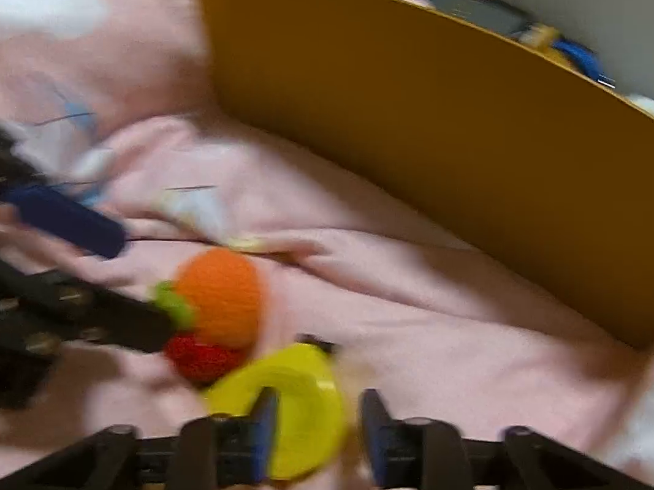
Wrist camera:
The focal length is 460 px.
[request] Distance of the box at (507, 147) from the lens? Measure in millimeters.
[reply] about 163 millimeters
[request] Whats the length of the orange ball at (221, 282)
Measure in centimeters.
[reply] about 4.1 centimeters
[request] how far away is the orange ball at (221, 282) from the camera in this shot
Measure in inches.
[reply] about 6.7 inches
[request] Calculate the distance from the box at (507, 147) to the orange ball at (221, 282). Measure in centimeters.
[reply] about 12.2 centimeters
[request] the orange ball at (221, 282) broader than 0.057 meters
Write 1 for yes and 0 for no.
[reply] 0
